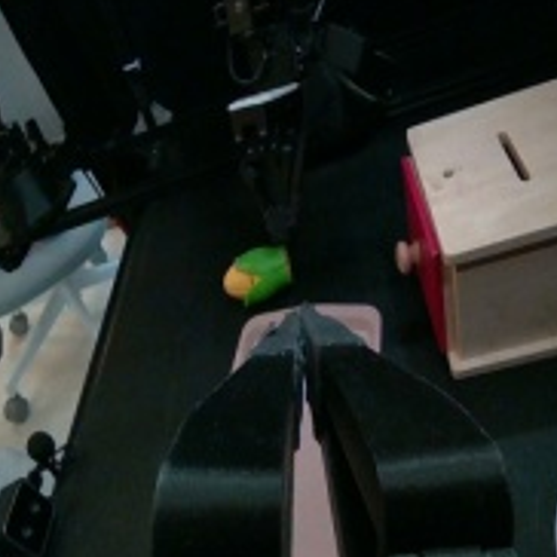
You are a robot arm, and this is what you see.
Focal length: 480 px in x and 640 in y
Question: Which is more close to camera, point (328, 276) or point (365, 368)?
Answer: point (365, 368)

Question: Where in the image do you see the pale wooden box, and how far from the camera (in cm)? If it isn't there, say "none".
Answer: (537, 215), 34.3 centimeters

